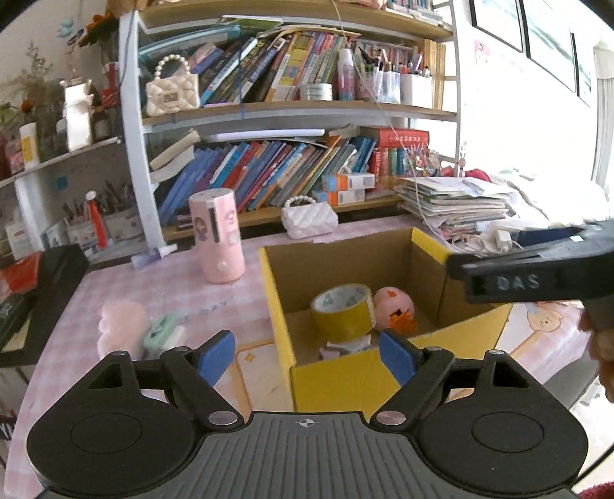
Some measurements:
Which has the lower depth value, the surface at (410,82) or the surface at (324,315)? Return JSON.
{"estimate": "surface at (324,315)"}

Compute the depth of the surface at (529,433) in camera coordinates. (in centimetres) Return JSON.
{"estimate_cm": 4.3}

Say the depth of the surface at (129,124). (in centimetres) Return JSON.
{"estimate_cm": 47.9}

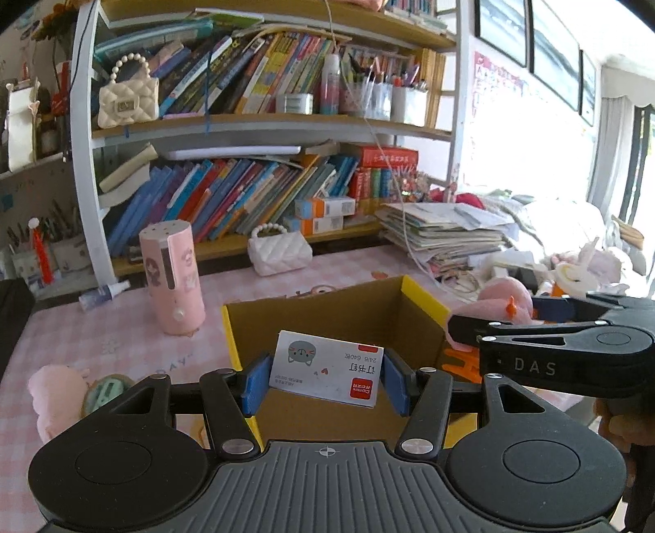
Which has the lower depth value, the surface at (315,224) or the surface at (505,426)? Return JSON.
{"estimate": "surface at (505,426)"}

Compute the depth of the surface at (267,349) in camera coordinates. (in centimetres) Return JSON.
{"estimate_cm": 36.2}

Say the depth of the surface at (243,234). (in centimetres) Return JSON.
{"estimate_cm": 71.4}

